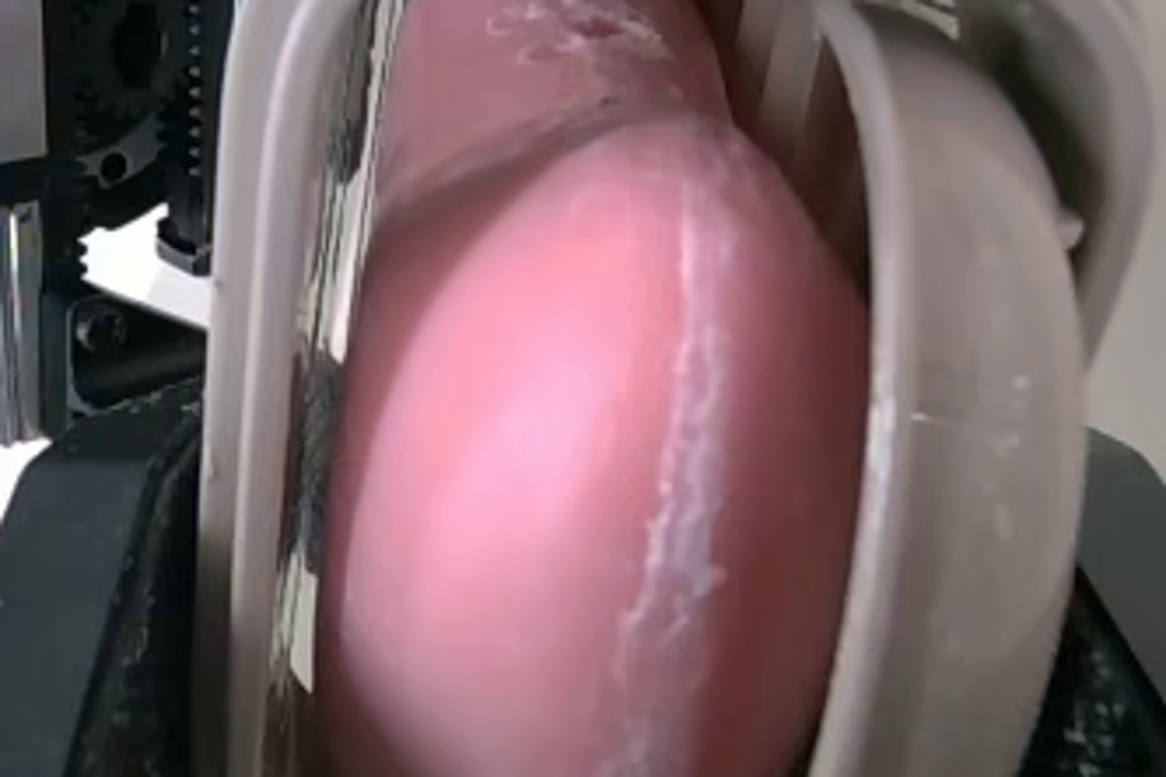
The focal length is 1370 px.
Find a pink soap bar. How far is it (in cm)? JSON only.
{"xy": [607, 351], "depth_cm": 5.7}
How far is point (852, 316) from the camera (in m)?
0.061
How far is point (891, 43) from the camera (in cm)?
6.4
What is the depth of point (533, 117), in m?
0.069
